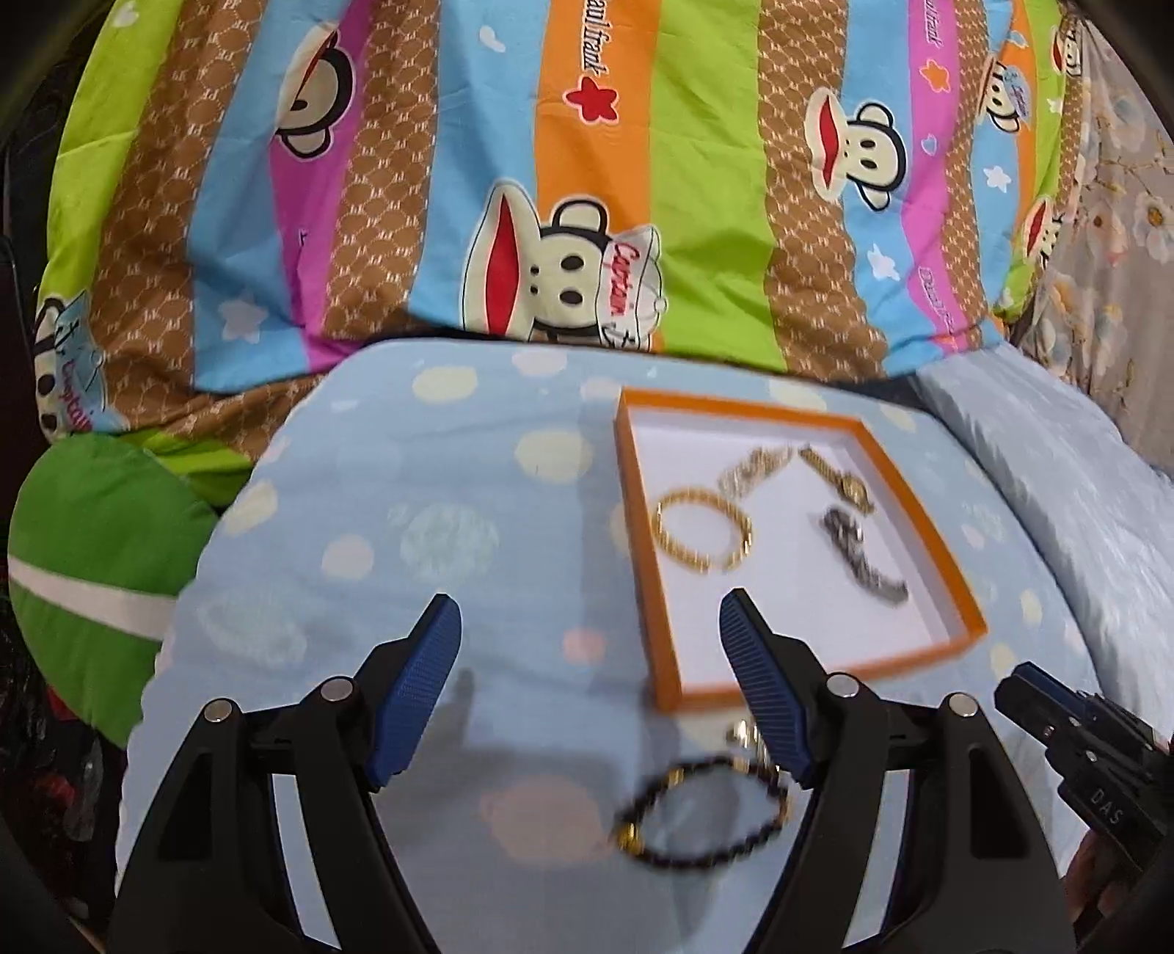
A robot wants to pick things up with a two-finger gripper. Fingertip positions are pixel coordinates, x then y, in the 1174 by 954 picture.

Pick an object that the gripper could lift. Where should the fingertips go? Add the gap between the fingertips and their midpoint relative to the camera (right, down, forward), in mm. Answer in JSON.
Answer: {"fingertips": [[736, 447], [778, 484]], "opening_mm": 41, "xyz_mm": [118, -8, 298]}

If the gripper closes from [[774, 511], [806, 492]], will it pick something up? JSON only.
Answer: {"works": false, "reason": "misses"}

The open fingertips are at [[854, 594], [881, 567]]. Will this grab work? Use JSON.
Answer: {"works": true}

